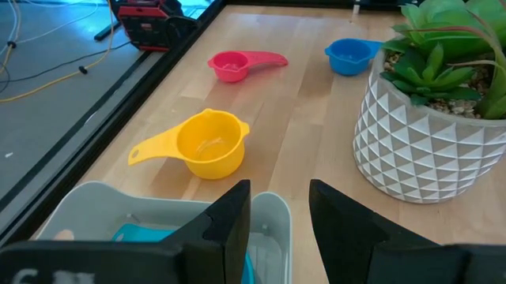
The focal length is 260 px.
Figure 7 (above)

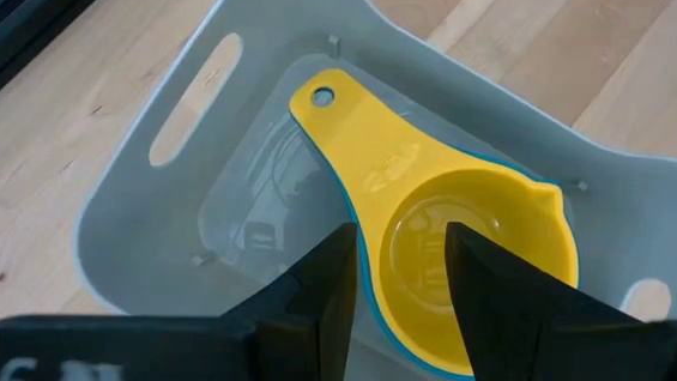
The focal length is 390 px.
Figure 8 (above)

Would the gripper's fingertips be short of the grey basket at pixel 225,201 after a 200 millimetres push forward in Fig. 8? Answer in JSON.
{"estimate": false}
